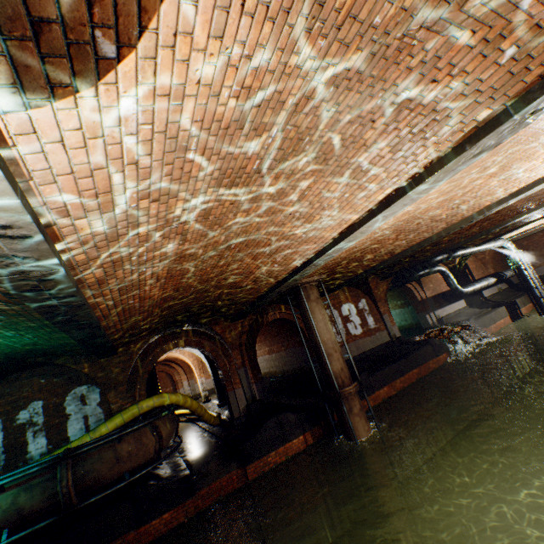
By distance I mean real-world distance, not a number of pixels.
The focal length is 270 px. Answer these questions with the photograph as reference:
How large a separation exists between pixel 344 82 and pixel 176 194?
1.95m

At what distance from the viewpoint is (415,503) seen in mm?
10695

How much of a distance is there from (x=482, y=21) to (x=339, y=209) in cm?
265

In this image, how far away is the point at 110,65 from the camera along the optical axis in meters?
1.52

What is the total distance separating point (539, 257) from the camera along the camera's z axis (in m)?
25.3

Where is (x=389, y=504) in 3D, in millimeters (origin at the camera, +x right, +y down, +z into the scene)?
(3889, 7679, 8984)

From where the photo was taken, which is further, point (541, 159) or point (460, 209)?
point (460, 209)

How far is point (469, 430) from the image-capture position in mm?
13898

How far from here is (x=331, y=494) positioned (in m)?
10.2

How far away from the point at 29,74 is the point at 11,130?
37cm

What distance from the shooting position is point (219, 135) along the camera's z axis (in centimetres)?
245

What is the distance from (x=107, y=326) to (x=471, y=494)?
47.5 feet

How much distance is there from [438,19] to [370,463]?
1131 cm

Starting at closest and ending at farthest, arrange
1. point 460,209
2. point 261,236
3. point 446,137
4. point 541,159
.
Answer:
point 446,137 < point 261,236 < point 541,159 < point 460,209

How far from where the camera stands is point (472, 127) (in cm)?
320

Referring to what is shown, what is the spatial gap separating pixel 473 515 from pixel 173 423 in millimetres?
11115

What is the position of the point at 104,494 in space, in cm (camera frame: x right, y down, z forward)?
(-384, 511, 625)

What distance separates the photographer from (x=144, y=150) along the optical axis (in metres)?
2.20

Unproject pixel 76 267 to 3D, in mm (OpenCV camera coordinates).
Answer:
(-2341, -56, 3250)

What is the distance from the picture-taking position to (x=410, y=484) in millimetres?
11477

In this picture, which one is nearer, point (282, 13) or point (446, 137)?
point (282, 13)

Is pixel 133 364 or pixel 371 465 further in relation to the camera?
pixel 133 364

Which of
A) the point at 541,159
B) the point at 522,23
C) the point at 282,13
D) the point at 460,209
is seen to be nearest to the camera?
the point at 282,13
